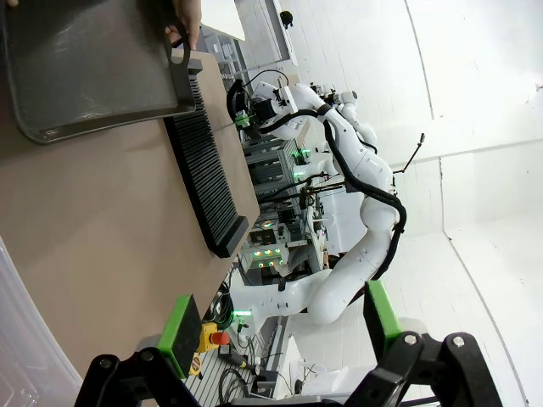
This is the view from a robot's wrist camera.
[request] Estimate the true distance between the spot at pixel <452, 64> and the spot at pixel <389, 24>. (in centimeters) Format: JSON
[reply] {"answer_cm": 106.6}
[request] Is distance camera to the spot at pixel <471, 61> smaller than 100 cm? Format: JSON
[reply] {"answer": false}
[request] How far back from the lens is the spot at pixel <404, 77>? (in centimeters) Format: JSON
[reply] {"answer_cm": 379.6}
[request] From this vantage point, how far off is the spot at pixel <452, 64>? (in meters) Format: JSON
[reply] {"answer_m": 3.513}
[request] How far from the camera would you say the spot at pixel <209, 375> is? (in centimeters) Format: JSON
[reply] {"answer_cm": 83.5}
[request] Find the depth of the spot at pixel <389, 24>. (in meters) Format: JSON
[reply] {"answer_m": 3.493}
